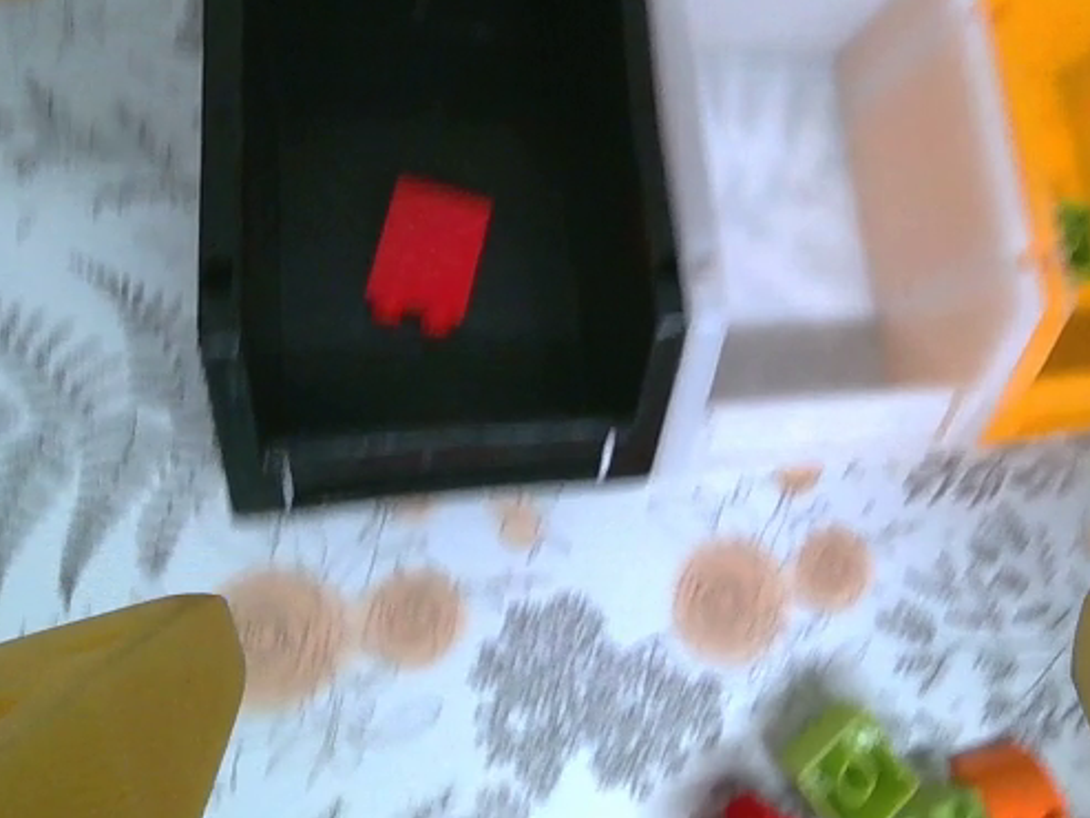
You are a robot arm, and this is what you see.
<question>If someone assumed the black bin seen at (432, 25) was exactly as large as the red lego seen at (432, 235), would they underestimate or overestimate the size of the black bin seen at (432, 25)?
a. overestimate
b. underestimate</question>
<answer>b</answer>
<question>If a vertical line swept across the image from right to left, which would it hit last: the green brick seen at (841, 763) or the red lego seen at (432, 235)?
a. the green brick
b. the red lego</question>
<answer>b</answer>
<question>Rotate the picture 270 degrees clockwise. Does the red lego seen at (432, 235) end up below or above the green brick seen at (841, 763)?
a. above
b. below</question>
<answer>b</answer>
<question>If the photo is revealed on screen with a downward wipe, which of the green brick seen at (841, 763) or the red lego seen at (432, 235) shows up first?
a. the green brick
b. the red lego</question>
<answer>b</answer>
